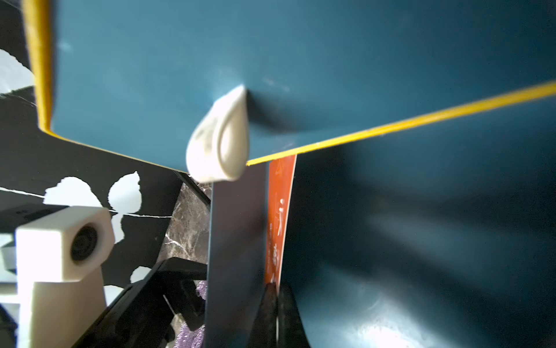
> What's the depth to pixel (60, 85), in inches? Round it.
~2 in.
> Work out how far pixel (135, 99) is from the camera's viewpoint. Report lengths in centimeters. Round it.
~6 cm.
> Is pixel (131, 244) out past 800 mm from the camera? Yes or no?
No.
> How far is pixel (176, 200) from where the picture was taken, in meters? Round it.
~0.57 m.
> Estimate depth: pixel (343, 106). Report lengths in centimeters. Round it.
~5 cm.
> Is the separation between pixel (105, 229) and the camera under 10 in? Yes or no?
Yes.
